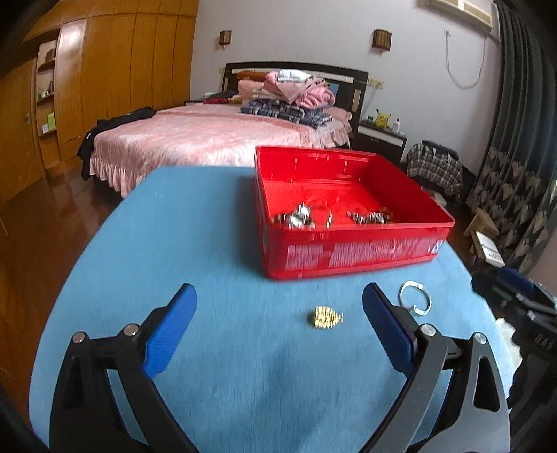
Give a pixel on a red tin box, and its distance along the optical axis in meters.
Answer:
[348, 254], 0.202 meters

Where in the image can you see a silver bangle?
(414,298)

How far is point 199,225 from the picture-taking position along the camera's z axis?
269mm

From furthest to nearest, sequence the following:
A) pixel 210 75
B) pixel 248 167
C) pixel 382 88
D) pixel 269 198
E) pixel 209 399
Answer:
pixel 210 75 → pixel 382 88 → pixel 248 167 → pixel 269 198 → pixel 209 399

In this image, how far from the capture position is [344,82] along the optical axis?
1856 mm

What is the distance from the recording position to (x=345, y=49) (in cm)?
166.3

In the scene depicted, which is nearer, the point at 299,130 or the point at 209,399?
the point at 209,399

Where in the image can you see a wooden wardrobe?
(104, 70)

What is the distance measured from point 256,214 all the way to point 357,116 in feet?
7.424

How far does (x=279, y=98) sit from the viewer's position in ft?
4.040

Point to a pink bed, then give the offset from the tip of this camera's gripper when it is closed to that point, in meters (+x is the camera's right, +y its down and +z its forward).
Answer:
(209, 136), offset (-0.292, -0.416, 0.662)

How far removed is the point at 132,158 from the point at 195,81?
3.008m

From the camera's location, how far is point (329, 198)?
0.358 meters

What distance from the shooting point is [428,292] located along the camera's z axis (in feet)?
0.684

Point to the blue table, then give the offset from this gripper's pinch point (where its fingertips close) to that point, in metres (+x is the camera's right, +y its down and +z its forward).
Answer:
(209, 244), offset (-0.083, -0.016, 0.112)

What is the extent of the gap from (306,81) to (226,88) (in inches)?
80.42

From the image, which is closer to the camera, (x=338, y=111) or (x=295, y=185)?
(x=295, y=185)

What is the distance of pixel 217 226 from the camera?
27.0cm

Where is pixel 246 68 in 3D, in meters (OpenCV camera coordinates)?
(-0.448, -2.161, 2.279)

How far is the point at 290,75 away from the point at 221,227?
1321mm

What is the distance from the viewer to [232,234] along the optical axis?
10.27 inches

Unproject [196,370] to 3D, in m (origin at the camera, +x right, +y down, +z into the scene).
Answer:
(-0.064, 0.109, 0.129)
